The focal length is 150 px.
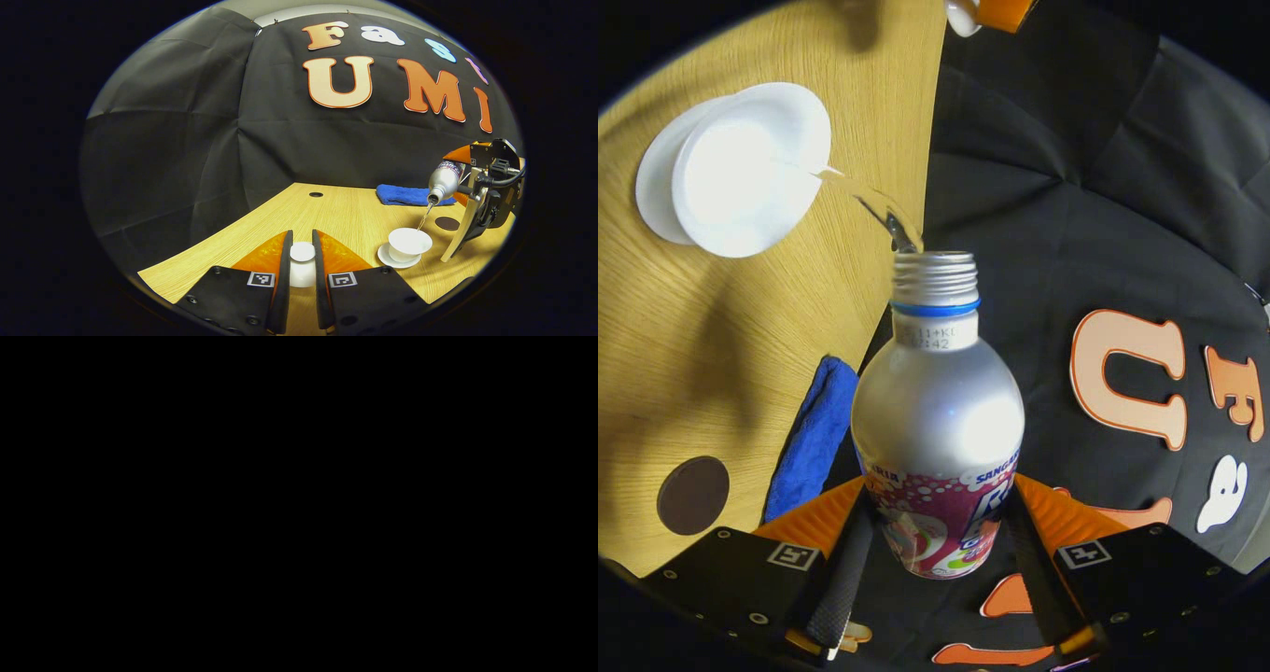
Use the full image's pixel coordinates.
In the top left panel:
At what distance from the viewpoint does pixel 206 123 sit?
0.449 meters

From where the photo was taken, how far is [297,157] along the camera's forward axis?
67.2 cm

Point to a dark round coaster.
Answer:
[447,224]

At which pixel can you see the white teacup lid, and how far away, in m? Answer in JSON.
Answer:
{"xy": [302, 252], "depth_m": 0.101}

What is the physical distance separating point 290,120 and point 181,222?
64.2cm

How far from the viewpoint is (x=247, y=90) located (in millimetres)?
607

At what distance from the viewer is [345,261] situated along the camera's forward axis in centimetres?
8.4

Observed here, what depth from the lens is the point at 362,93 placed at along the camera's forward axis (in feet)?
1.678

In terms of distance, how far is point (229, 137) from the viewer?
0.586 meters

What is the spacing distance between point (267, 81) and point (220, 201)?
0.667 meters

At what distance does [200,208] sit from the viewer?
0.451 m

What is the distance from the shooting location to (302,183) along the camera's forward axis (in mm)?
723

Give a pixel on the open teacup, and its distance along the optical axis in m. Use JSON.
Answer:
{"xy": [409, 242], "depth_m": 0.171}

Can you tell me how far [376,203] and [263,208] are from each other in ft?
1.299

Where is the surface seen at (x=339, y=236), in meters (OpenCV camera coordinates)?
(0.090, 0.168, 0.302)

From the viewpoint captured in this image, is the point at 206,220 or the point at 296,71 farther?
the point at 296,71

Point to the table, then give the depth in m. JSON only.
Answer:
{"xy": [336, 214], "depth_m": 0.417}

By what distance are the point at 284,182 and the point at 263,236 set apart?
0.440 m

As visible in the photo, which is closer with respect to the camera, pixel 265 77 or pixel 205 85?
pixel 205 85

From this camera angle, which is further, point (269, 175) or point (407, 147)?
point (269, 175)

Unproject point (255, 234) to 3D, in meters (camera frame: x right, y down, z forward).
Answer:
(-0.098, 0.155, 0.290)
